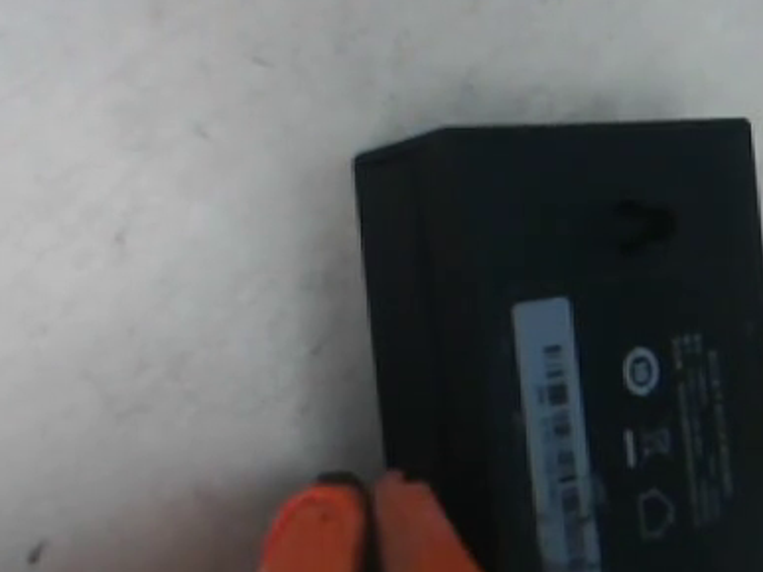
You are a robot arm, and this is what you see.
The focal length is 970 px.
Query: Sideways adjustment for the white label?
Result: Right 0.9 in.
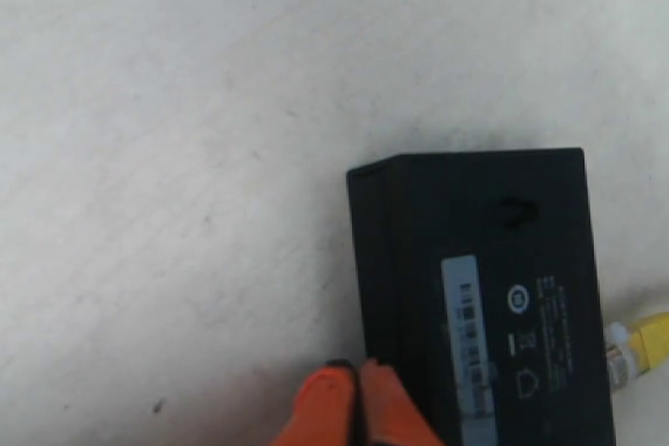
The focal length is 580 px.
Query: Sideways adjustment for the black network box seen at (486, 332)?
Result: Right 1.0 in.
